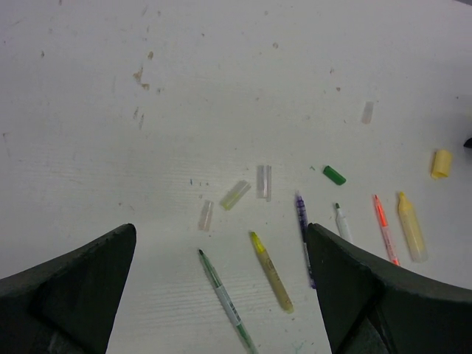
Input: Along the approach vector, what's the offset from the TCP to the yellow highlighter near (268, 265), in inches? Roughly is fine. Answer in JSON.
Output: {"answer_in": 3}
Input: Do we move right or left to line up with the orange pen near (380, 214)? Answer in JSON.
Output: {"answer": "right"}
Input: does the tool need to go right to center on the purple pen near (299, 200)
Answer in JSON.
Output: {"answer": true}
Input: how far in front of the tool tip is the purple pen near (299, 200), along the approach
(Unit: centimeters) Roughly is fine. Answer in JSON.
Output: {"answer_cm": 14}
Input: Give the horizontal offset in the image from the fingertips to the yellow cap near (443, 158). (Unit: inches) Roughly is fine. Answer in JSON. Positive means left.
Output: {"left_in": -13}
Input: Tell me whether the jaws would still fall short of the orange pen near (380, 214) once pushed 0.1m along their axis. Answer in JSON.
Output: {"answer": true}
